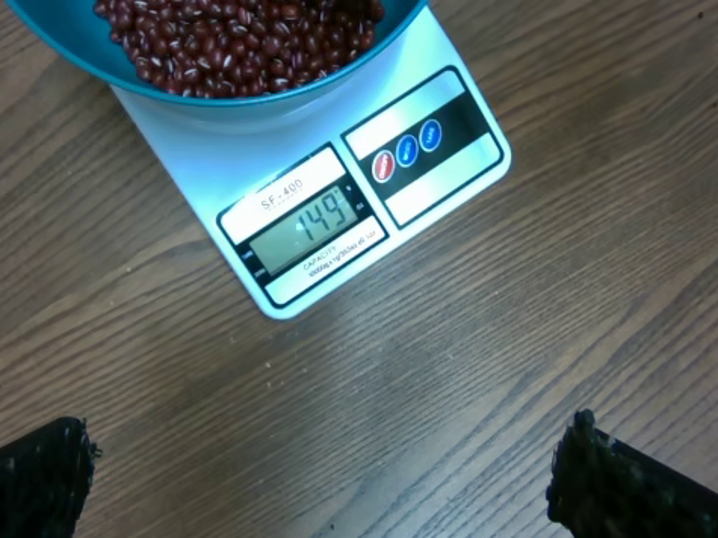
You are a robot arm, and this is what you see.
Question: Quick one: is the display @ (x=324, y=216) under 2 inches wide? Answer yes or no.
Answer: Yes.

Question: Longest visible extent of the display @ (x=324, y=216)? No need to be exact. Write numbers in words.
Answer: Two inches.

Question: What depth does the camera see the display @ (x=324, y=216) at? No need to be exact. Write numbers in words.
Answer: Ten inches.

